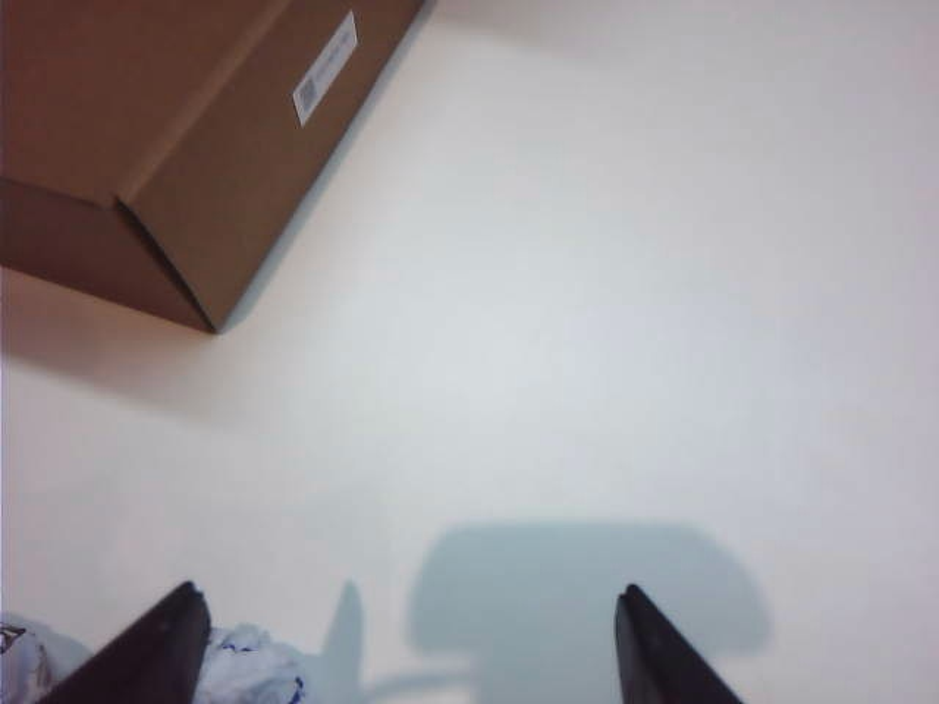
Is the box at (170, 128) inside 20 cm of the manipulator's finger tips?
yes
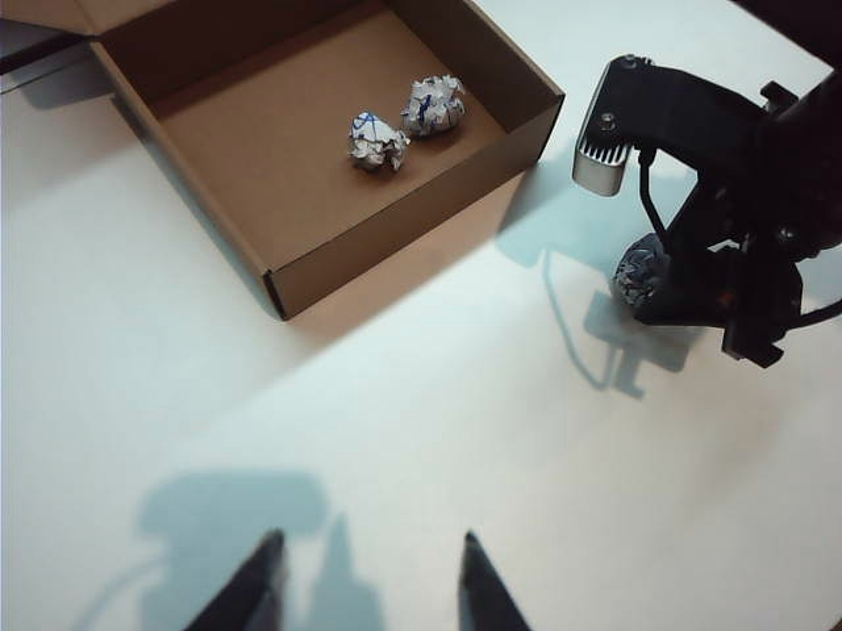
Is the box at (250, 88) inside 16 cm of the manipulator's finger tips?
no
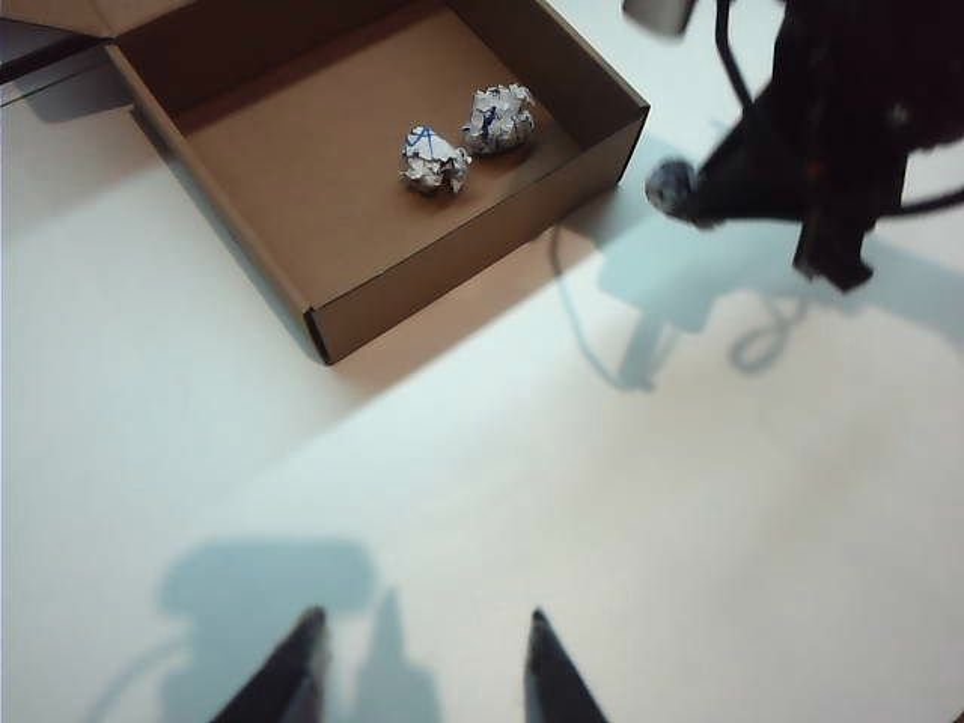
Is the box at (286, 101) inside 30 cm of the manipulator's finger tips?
no
